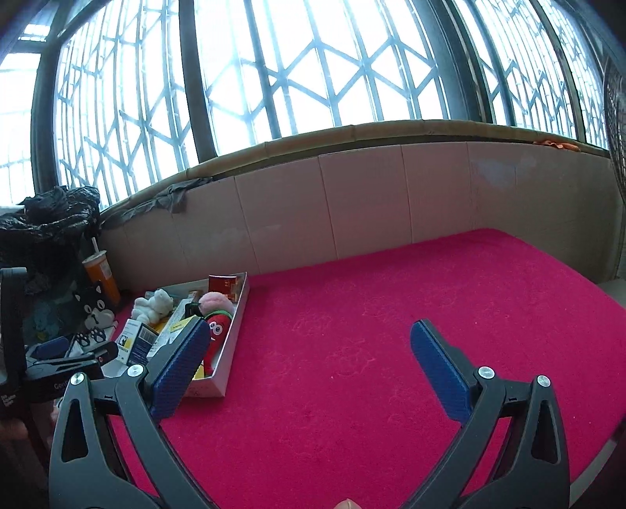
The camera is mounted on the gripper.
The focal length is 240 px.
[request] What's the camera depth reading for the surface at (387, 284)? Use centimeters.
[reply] 43.4
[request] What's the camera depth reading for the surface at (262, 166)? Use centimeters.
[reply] 54.1
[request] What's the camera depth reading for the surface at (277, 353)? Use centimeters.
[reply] 32.9
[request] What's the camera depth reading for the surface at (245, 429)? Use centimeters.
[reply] 21.2
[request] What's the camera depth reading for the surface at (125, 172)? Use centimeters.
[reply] 70.4
